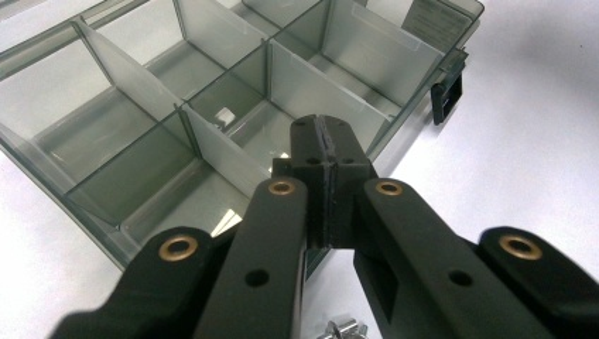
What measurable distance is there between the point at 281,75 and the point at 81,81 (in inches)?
4.30

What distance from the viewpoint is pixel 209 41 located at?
0.16m

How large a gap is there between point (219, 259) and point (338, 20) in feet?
0.46

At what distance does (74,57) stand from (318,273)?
173 mm

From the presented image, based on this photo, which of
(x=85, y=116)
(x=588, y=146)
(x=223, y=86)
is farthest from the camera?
(x=588, y=146)

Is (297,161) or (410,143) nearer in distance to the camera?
(297,161)

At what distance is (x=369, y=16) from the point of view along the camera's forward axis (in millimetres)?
146

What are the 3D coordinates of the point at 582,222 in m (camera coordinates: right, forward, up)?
(0.144, 0.155, -0.027)

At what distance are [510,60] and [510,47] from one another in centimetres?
1.3

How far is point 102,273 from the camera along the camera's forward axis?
0.12m

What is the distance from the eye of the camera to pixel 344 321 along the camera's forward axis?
4.84 inches

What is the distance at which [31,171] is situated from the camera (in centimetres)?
9.5

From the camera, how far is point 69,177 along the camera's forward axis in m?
0.14

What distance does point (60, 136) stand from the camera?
0.479 ft

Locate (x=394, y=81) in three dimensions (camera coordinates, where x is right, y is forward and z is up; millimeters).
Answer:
(51, 164, 47)

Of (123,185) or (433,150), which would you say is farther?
(433,150)

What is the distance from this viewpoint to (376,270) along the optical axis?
7.1 cm

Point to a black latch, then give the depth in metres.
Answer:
(445, 95), 0.159 metres
